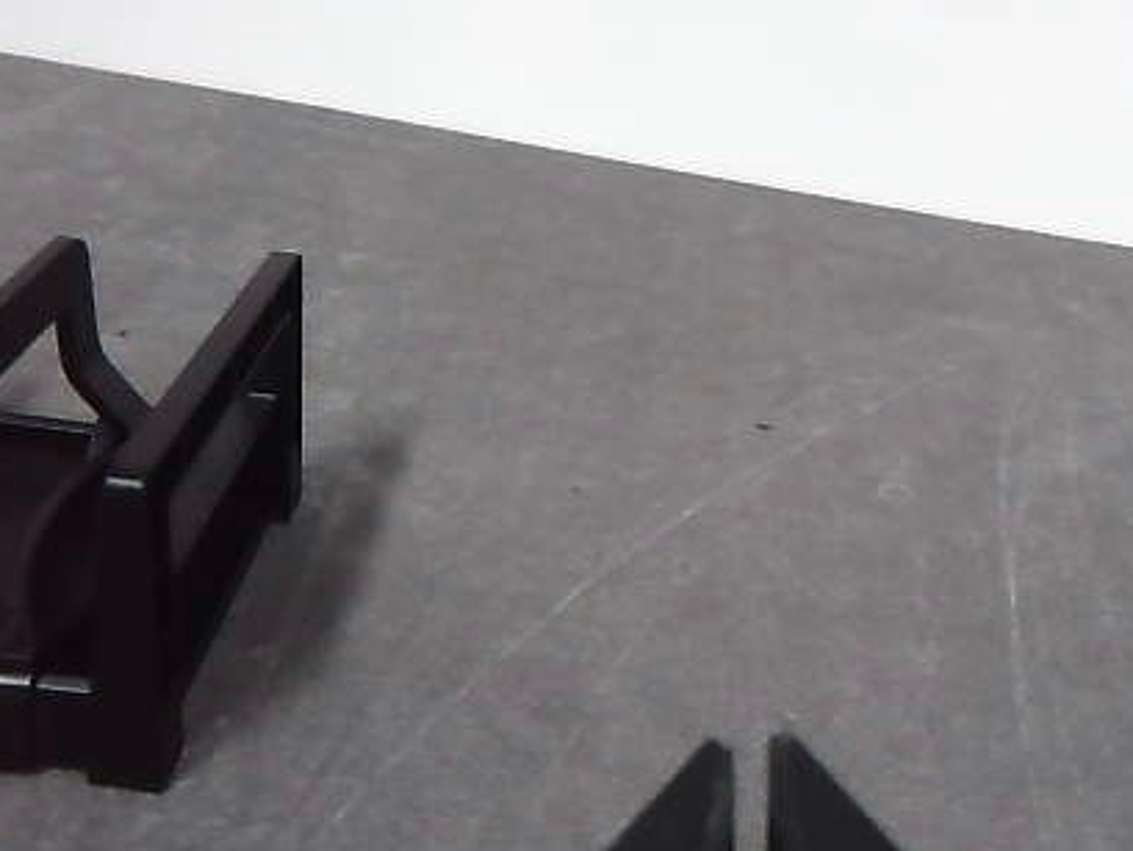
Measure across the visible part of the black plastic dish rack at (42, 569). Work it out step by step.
Real size ≈ 12.5 cm
Edge pixels: (27, 768), (79, 241)
Size in pixels = √((79 − 27)² + (768 − 241)²) = 530 px
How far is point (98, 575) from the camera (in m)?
0.241
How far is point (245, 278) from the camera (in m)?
0.484
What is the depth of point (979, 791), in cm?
31.6
